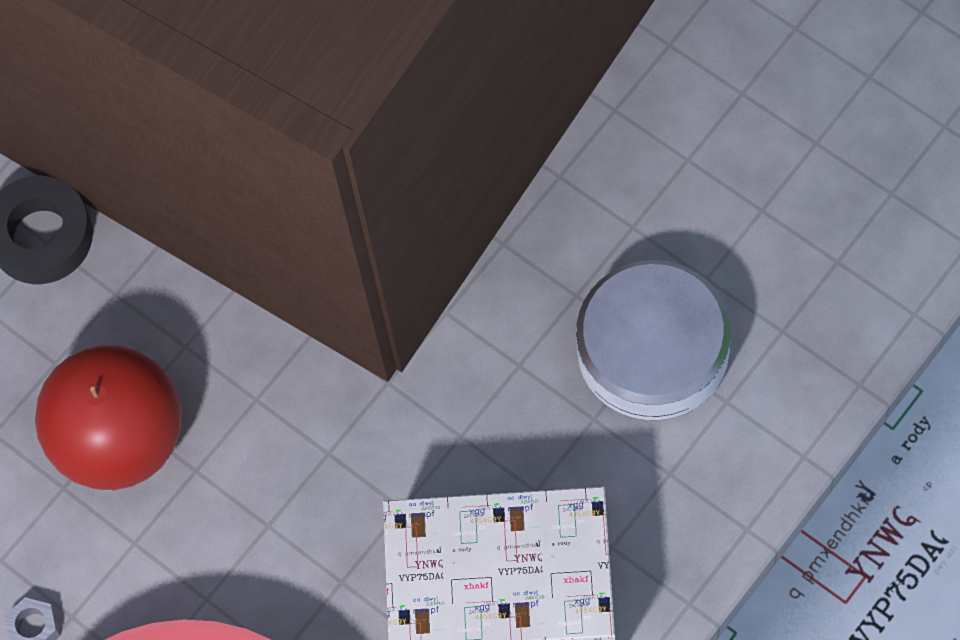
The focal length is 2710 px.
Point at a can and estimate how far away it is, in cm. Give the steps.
Location: (653, 340)
Opposite edges: (653, 260), (653, 419)
Apparent size = 419 - 260 = 159 px
Actual size ≈ 8.8 cm
Depth = focal length * actual size / apparent size = 2710 * 8.8 / 159 = 150.0 cm
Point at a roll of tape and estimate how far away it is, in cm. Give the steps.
Location: (55, 253)
Opposite edges: (46, 176), (46, 283)
Apparent size = 283 - 176 = 107 px
Actual size ≈ 6.2 cm
Depth = focal length * actual size / apparent size = 2710 * 6.2 / 107 = 157.0 cm
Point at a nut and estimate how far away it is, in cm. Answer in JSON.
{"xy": [28, 610], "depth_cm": 147.8}
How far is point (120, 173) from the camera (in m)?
1.471
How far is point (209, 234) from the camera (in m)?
1.473
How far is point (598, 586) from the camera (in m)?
1.411
